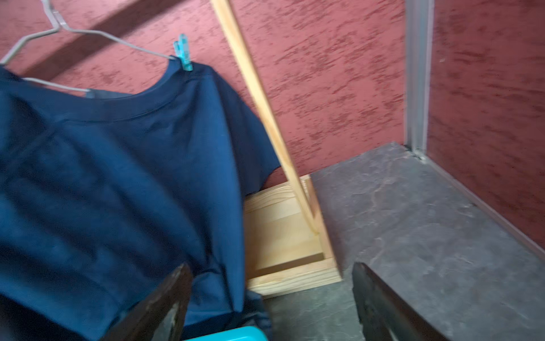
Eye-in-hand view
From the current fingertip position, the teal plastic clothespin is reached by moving 16 centimeters left, 11 centimeters up and 32 centimeters forward.
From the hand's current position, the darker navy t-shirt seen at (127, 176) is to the left.
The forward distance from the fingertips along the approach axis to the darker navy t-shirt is 16 centimeters.
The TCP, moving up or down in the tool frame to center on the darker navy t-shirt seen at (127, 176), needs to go 4 centimeters down.
